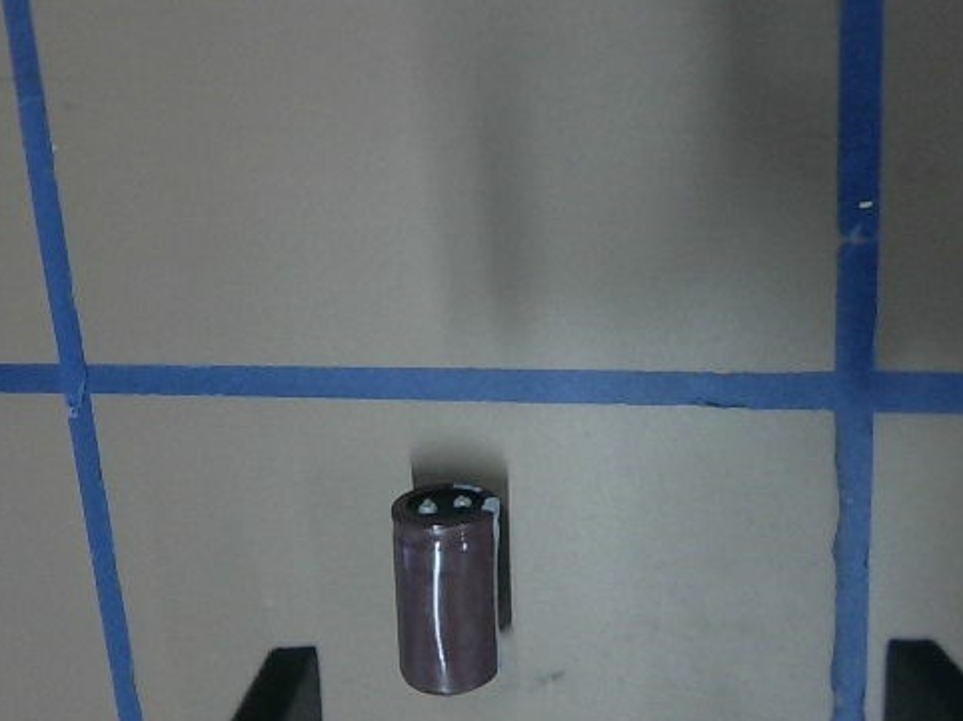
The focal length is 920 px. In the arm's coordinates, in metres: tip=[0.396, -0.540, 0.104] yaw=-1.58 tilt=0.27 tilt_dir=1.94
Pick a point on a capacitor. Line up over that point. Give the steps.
Capacitor: at (444, 520)
Where the gripper would land: (657, 474)
Gap right in the picture ~ -0.053 m
Gap up in the picture ~ -0.009 m
Picture right, in the arm's axes = (cos(yaw), sin(yaw)) = (cos(-1.58), sin(-1.58)) = (-0.009, -1.000)
Picture up, in the arm's axes = (-sin(yaw), cos(yaw)) = (1.000, -0.009)
Move = gap right * picture right + gap up * picture up = -0.053 * (-0.009, -1.000) + (-0.009) * (1.000, -0.009) = (-0.009, 0.053) m
Goal = tip + move = (0.396, -0.540) + (-0.009, 0.053) = (0.387, -0.487) m
Length of the move = sqrt((-0.009)**2 + 0.053**2) = 0.054 m
Already lined up (within 0.02 m)? 0.054 >= 0.02, so no
